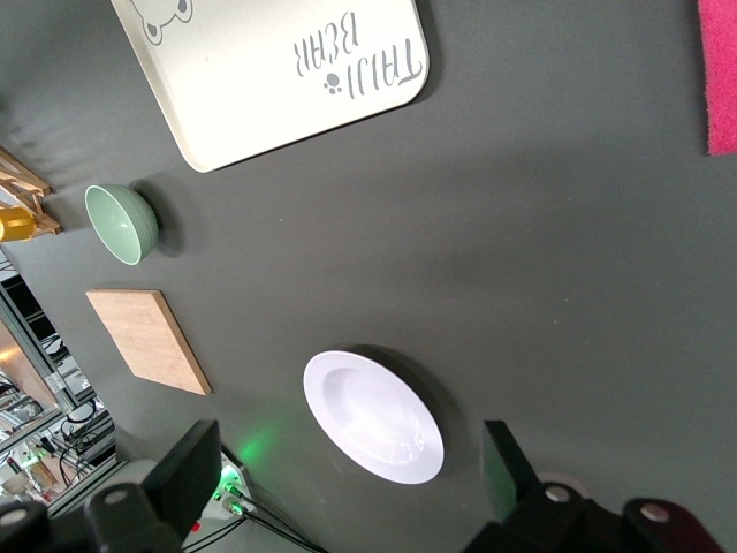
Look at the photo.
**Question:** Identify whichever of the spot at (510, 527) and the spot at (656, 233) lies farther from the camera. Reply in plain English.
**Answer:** Comparing the spot at (510, 527) with the spot at (656, 233), the object at greater depth is the spot at (656, 233).

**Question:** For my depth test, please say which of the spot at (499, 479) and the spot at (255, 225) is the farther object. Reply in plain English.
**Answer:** Depth comparison of the spot at (499, 479) and the spot at (255, 225): the farther is the spot at (255, 225).

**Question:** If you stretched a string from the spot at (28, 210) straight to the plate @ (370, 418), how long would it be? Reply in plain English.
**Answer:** The spot at (28, 210) and the plate @ (370, 418) sit about 886 mm from each other.

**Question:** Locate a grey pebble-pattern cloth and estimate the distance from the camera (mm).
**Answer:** I can't see the grey pebble-pattern cloth here.

